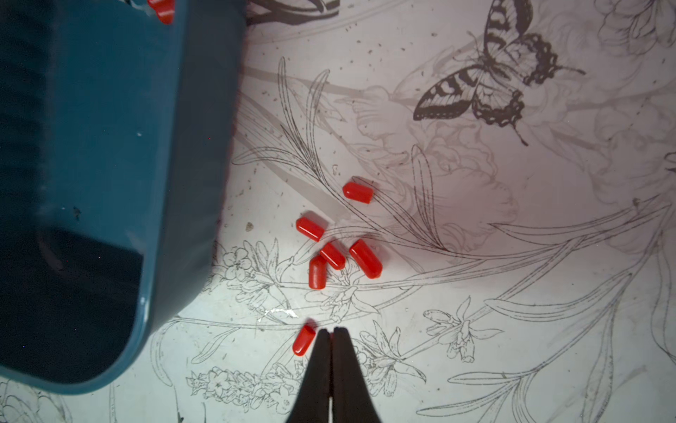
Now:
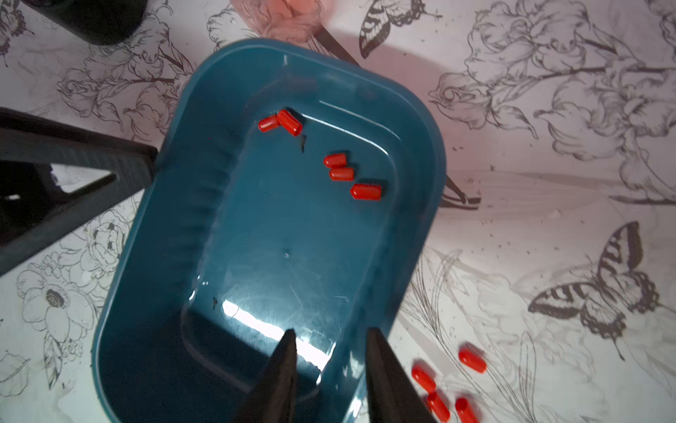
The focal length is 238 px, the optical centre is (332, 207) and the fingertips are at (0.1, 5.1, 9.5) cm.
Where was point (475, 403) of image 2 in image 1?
[374, 242]
